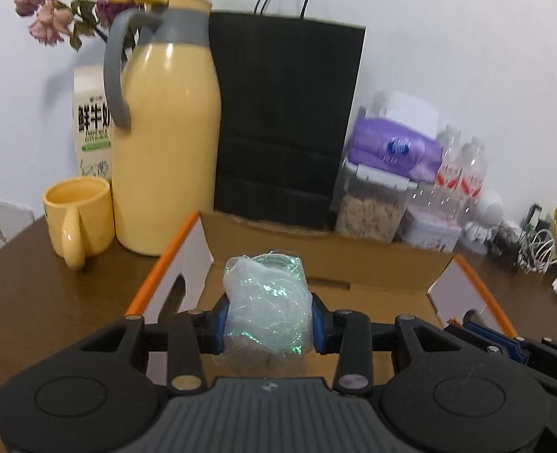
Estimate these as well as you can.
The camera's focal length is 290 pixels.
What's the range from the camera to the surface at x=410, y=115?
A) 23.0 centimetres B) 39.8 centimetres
B)
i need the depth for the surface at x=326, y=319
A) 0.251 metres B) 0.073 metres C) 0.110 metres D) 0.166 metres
C)
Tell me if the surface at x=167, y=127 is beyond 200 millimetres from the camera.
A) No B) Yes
B)
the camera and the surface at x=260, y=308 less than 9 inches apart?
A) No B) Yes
B)
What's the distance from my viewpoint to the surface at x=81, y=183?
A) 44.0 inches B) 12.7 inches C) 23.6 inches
B)
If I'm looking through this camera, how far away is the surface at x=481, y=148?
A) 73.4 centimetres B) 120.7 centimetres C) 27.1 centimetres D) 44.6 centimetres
D)
